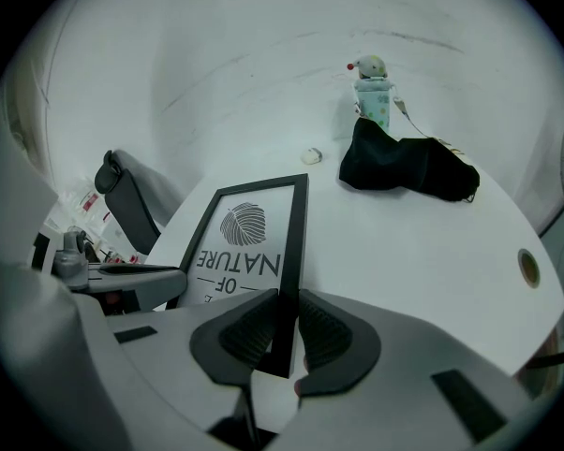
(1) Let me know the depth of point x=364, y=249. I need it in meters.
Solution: 0.159 meters
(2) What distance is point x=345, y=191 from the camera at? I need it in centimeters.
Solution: 23.1 centimeters
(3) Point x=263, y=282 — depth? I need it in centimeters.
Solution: 12.6 centimeters
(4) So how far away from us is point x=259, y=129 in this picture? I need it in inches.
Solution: 15.4 inches
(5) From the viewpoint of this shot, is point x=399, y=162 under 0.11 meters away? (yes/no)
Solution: no
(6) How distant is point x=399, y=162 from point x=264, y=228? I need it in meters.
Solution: 0.207 meters
